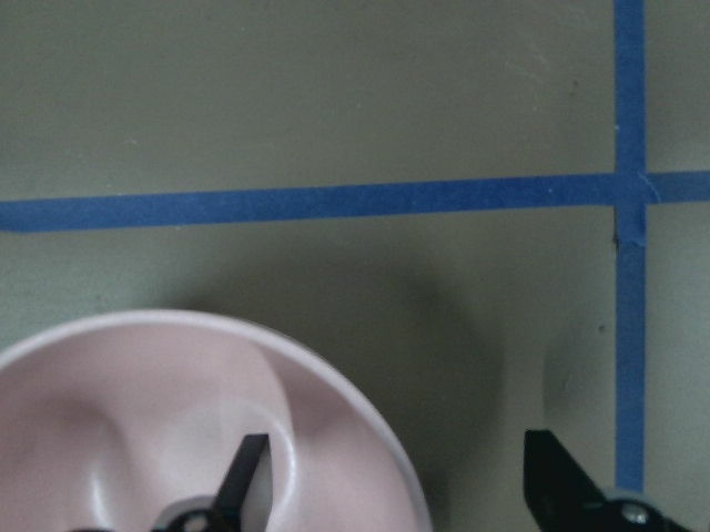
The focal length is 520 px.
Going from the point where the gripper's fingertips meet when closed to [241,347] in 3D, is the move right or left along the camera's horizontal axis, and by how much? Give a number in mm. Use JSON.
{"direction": "left", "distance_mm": 48}

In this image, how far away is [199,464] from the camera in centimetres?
16.7

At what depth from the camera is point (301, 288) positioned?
0.544 feet

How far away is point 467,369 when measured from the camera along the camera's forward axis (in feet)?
0.558

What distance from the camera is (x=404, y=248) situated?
0.166 meters

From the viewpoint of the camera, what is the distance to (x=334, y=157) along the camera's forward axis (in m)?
0.163

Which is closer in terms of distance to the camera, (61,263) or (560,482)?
(560,482)

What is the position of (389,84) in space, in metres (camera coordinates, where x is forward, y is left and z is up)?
(0.162, -0.011, 0.057)

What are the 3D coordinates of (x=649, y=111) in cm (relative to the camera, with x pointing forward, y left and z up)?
(16.5, -9.4, 5.0)

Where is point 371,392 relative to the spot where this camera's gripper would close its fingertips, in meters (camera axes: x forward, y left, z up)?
(0.009, 0.007, 0.017)

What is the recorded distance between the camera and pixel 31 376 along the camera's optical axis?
15.6 cm

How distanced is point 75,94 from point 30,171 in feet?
0.091

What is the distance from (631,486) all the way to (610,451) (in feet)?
0.048

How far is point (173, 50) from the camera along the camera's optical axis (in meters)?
0.158

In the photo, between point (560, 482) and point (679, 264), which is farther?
point (679, 264)

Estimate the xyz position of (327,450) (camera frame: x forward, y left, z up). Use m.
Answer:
(0.162, 0.009, -0.057)

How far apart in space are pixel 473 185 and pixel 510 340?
2.06 inches

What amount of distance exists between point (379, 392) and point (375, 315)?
0.085ft

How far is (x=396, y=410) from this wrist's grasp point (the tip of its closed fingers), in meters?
0.014

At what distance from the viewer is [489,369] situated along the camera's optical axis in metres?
0.170

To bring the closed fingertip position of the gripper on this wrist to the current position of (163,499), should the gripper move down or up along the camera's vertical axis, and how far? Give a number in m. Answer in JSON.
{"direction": "down", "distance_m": 0.018}

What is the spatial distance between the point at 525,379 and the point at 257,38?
0.456ft

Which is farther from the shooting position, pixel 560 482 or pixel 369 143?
pixel 369 143

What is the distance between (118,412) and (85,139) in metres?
0.087

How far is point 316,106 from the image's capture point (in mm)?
161
